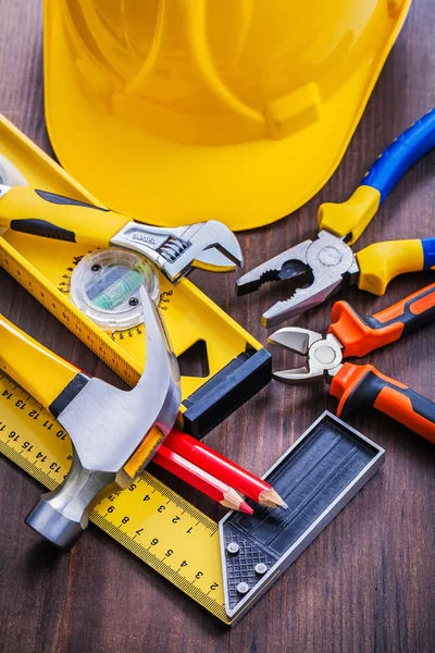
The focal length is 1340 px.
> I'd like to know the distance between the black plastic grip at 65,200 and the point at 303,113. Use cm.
roughly 15.1cm
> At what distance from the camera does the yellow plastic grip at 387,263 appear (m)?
Estimated at 0.783m.
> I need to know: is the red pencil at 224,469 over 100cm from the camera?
Nope.
